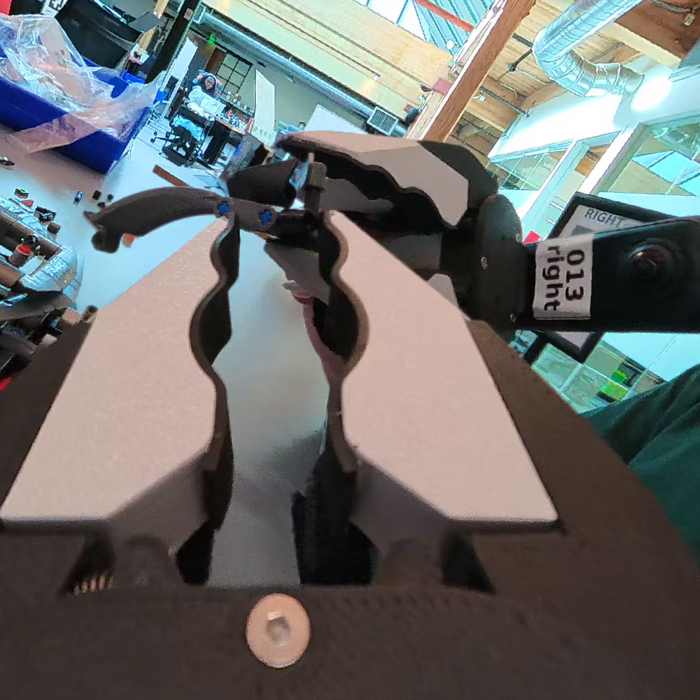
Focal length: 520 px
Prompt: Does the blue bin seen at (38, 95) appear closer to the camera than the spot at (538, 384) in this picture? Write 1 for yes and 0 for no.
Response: 0

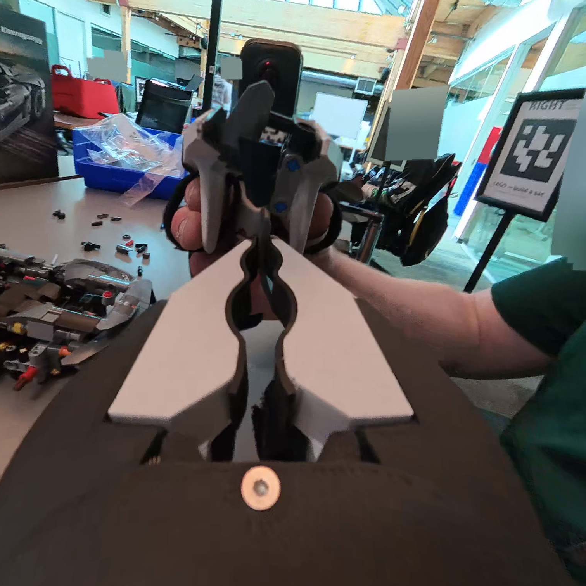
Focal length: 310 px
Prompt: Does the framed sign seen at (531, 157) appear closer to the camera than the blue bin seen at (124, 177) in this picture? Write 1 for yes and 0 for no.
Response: 0

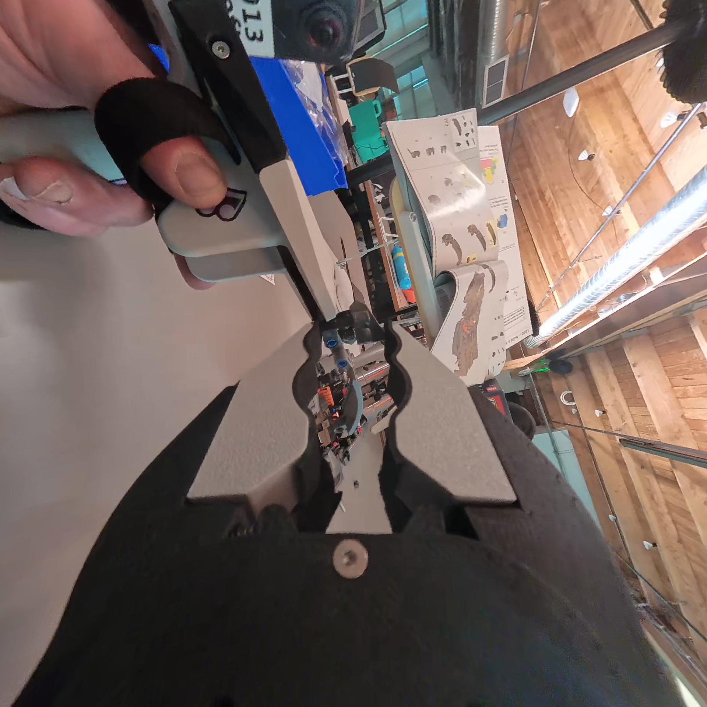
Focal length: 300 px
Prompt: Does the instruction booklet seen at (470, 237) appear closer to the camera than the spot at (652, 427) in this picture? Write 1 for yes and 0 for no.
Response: 1

